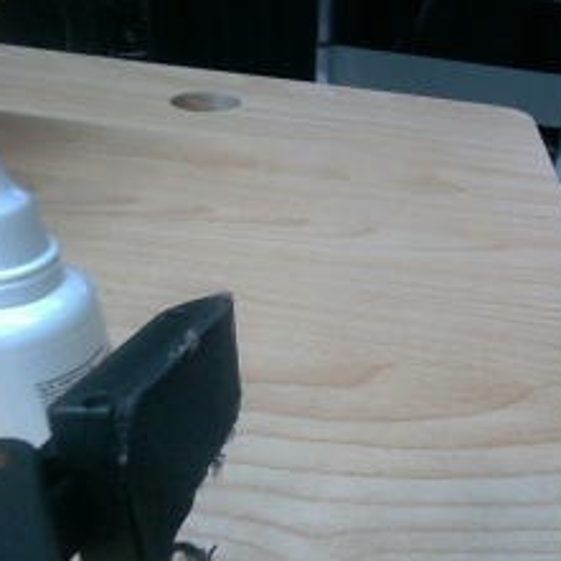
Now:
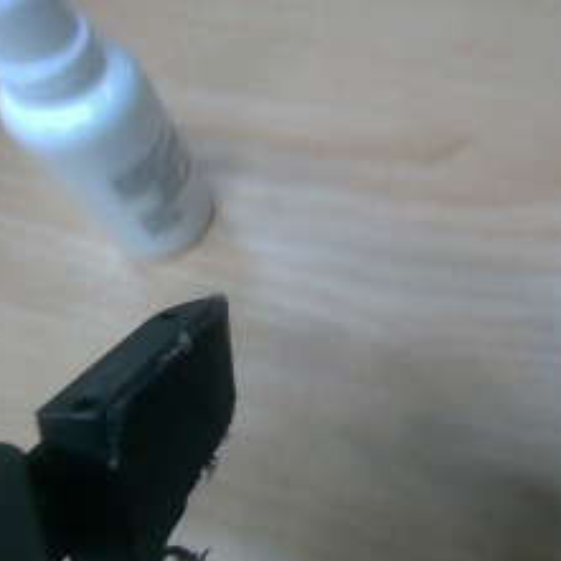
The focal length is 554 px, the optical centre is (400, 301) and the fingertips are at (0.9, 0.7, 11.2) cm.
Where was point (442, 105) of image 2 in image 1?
[357, 342]
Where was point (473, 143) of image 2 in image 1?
[387, 371]
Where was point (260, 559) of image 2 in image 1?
out of view
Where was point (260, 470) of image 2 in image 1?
out of view
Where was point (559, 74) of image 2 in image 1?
[453, 319]
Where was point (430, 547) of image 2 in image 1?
out of view
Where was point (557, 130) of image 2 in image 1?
[458, 360]
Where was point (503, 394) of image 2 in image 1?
out of view
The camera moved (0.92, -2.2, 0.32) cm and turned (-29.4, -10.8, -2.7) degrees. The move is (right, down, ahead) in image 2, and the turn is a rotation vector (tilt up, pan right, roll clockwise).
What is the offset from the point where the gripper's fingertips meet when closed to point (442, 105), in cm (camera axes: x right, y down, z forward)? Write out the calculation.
Match in image 1: (357, 342)
Lens distortion: small
With the camera's turn undone = (357, 342) rotated by (29.4, 10.8, 2.7) degrees = (470, 40)
Shift in y = 40 − 105 = -65 px
Pixels from centre = 40 − 301 = -261 px
Depth = (focal length × move down − pixels from centre × move ahead) / shift = (554 × (-2.2) − (-261) × 0.32) / (-65) = (-1218.8 − (-83.52)) / (-65) = -1135.28 / (-65) = 17.5 cm
Right of the camera = (x − centre x) × depth / focal length = (442 − 400) × 17.5 / 554 = 1.3 cm
Down from the camera = (y − centre y) × depth / focal length = (105 − 301) × 17.5 / 554 = -6.2 cm
Offset = (right, down, depth) − fingertips = (1.3, -6.2, 17.5) − (0.9, 0.7, 11.2) = (0.4, -6.9, 6.3) cm
Between the fingers? no
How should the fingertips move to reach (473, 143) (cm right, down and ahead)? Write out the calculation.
Match in image 1: (387, 371)
Lens distortion: small
With the camera's turn undone = (387, 371) rotated by (29.4, 10.8, 2.7) degrees = (501, 75)
Shift in y = 75 − 143 = -68 px
Pixels from centre = 75 − 301 = -226 px
Depth = (focal length × move down − pixels from centre × move ahead) / shift = (554 × (-2.2) − (-226) × 0.32) / (-68) = (-1218.8 − (-72.32)) / (-68) = -1146.48 / (-68) = 16.9 cm
Right of the camera = (x − centre x) × depth / focal length = (473 − 400) × 16.9 / 554 = 2.2 cm
Down from the camera = (y − centre y) × depth / focal length = (143 − 301) × 16.9 / 554 = -4.8 cm
Offset = (right, down, depth) − fingertips = (2.2, -4.8, 16.9) − (0.9, 0.7, 11.2) = (1.3, -5.5, 5.7) cm
Between the fingers? no
